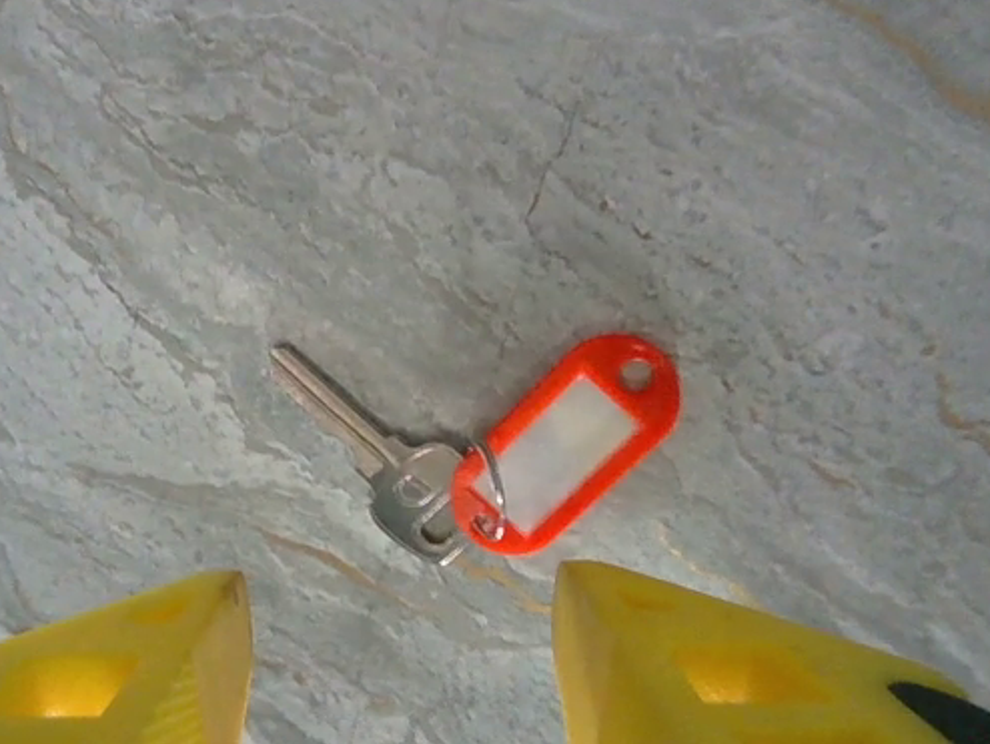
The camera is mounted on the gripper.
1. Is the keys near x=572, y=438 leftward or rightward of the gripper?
Right
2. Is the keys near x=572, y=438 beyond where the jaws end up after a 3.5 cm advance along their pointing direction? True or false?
True
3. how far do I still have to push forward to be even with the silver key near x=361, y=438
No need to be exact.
0.06 m
